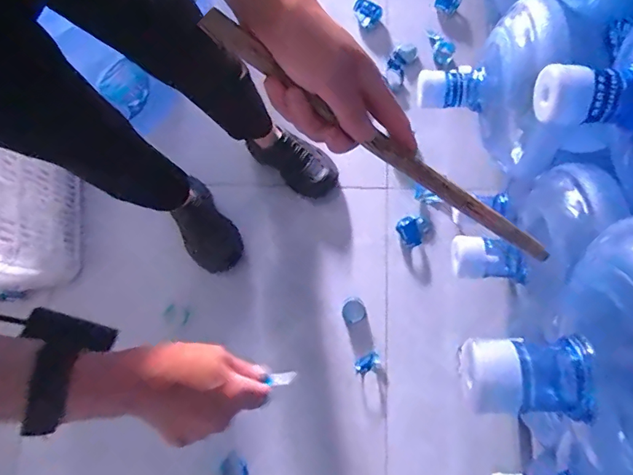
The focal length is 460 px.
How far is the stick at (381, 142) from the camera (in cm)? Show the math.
Opposite edges: (204, 16), (542, 261)
Actual size: about 32.6 cm
Apparent size = sqrt((542 - 204)^2 + (261 - 16)^2) = 417 px
Distance = focal length * actual size / apparent size = 460 * 32.6 / 417 = 36.0 cm
